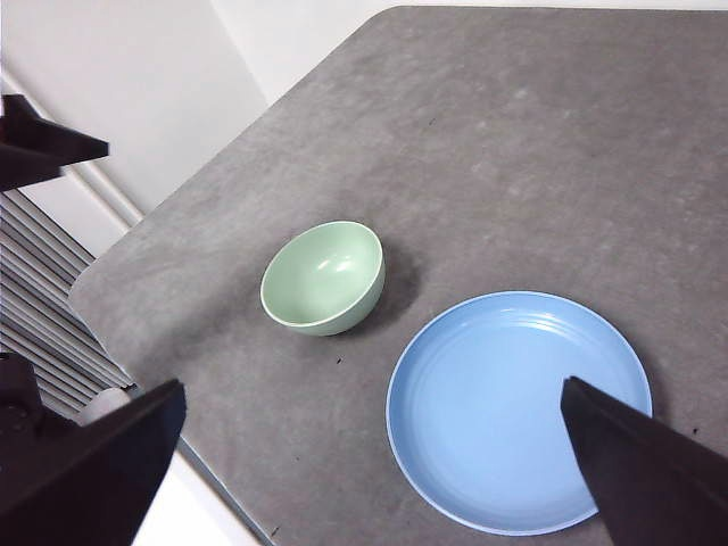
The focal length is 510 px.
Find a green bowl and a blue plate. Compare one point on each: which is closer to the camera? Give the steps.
Green bowl: pixel (322, 283), depth ≈ 58.3 cm
Blue plate: pixel (479, 438), depth ≈ 40.7 cm
Comparison: 40.7 < 58.3
Closer: blue plate
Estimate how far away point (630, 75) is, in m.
0.620
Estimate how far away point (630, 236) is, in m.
0.480
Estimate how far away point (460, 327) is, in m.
0.466
